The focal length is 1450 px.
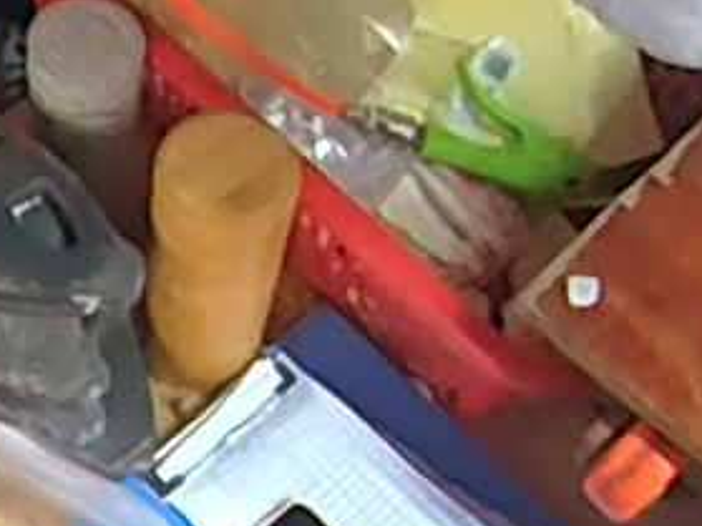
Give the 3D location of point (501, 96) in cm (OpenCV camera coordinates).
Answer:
(10.1, -11.3, 101.3)

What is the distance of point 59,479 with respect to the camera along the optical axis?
32.14 inches

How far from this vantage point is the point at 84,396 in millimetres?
792

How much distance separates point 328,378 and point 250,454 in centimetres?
7.1

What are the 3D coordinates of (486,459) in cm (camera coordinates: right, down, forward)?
(8.4, 12.3, 91.4)

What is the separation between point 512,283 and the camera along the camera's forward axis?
979 mm

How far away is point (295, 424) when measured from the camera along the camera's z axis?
900 mm

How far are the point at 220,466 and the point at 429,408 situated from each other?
137 millimetres

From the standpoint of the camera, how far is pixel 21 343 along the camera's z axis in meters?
0.763

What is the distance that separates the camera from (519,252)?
981 mm

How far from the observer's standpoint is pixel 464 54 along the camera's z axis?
1.016 meters

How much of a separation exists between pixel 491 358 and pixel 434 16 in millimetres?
314

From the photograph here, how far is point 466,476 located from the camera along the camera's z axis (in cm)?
89.7

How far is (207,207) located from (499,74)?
310mm

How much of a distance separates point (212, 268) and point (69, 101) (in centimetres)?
12.8

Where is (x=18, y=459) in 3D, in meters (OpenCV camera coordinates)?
(-0.194, 0.115, 0.828)

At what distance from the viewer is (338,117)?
93.3 centimetres
